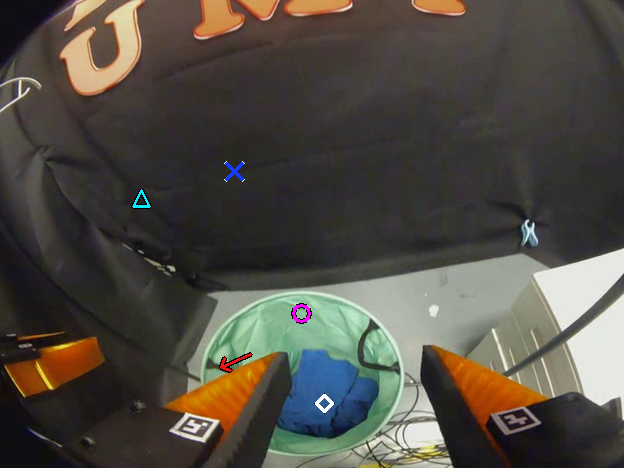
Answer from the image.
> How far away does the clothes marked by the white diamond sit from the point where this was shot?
47.7 cm
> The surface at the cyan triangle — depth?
76.1 cm
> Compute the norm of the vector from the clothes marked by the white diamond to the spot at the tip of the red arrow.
23.9 cm
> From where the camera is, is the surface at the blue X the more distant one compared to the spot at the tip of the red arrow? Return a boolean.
true
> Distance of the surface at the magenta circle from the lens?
61.8 cm
